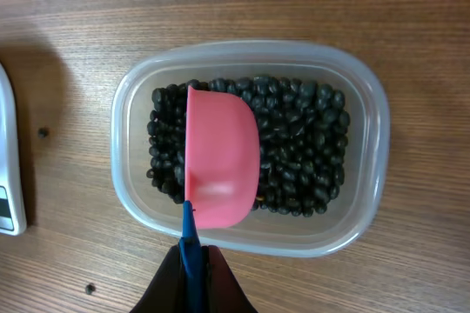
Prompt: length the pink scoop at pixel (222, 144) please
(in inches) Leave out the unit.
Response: 2.6

